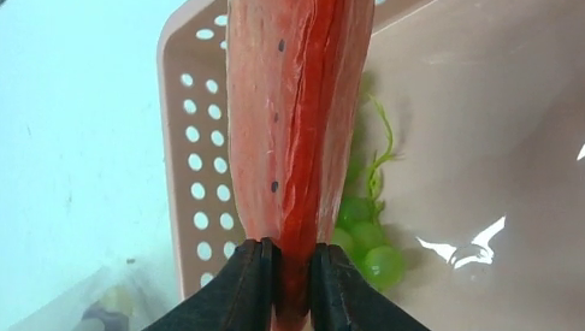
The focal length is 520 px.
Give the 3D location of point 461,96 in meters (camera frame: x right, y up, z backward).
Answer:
(0.079, 0.032, -0.243)

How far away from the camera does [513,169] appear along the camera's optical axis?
0.223 metres

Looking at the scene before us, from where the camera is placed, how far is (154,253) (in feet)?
1.312

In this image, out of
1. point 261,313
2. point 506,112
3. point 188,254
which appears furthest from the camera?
point 188,254

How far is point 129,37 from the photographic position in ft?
1.515

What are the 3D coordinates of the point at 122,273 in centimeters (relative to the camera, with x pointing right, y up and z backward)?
(-13.9, -8.9, -42.6)

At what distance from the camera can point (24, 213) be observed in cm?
57.2

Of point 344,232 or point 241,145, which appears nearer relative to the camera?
point 241,145

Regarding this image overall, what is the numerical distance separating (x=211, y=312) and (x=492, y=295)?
16.9 centimetres

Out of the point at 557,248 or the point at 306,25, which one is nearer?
the point at 306,25

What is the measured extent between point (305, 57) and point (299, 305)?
0.063 meters

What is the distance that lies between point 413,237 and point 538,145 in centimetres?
7.1

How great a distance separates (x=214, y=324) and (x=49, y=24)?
582mm

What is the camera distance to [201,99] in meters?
0.281

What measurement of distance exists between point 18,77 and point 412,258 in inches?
21.72

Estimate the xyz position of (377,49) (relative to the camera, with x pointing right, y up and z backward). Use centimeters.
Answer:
(4.5, 6.1, -27.7)

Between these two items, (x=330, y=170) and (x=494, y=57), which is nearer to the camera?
(x=330, y=170)

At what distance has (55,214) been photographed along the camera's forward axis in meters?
0.518

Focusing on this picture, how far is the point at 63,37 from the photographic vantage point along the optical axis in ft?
1.812

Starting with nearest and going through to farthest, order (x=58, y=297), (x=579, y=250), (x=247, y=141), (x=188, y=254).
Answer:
1. (x=247, y=141)
2. (x=579, y=250)
3. (x=188, y=254)
4. (x=58, y=297)

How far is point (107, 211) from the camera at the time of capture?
45.3 centimetres

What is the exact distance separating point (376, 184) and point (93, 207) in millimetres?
302

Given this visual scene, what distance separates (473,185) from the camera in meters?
0.234
